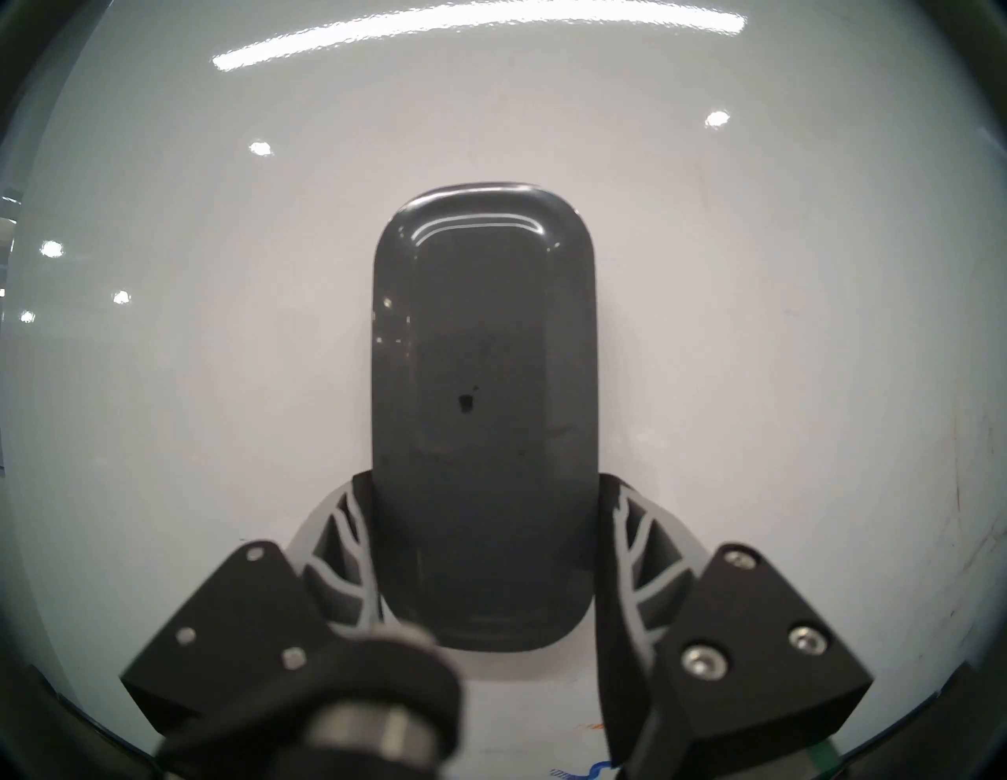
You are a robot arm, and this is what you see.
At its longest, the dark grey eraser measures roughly 12.5 centimetres.
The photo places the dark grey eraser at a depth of 9.5 centimetres.
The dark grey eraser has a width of 5.8 centimetres.
